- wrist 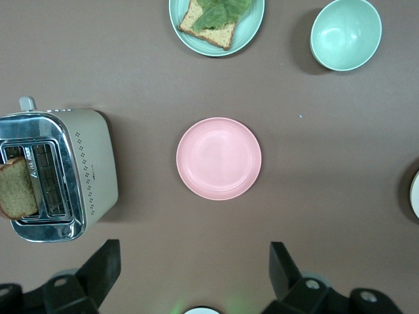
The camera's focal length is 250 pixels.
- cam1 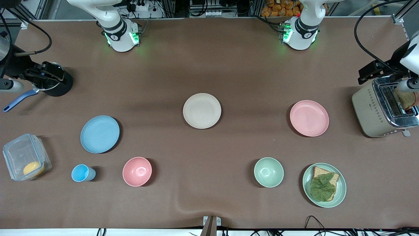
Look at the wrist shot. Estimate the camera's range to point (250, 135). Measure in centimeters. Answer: about 58.9 centimeters
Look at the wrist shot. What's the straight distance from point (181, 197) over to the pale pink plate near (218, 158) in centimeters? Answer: about 13.8 centimeters
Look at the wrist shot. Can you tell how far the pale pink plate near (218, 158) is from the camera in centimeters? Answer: about 61.2 centimeters
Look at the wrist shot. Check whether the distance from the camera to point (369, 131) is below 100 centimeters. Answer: yes
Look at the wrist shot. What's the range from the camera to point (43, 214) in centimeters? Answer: about 48.0 centimeters
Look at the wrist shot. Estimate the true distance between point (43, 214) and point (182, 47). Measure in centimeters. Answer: about 44.7 centimeters
